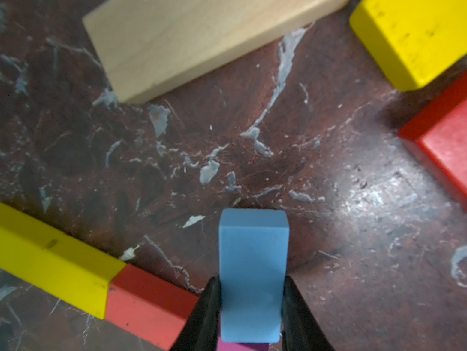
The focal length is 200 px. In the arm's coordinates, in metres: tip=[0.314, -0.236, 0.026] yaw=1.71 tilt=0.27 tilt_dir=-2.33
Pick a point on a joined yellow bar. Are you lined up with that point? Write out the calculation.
Joined yellow bar: at (40, 258)
Going straight down, the gripper lands at: (249, 284)
Gap right in the image ≈ -0.118 m
Gap up in the image ≈ 0.001 m
Image right, in the arm's axes = (cos(yaw), sin(yaw)) = (cos(1.71), sin(1.71)) = (-0.139, 0.990)
Image up, in the arm's axes = (-sin(yaw), cos(yaw)) = (-0.990, -0.139)
Move = gap right × image right + gap up × image up = -0.118 × (-0.139, 0.990) + 0.001 × (-0.990, -0.139) = (0.015, -0.117) m
Goal = tip + move = (0.314, -0.236) + (0.015, -0.117) = (0.329, -0.353) m
Distance to move = √(0.015² + (-0.117)²) = 0.118 m
Lined up (within 0.02 m)? 0.118 ≥ 0.02, so no
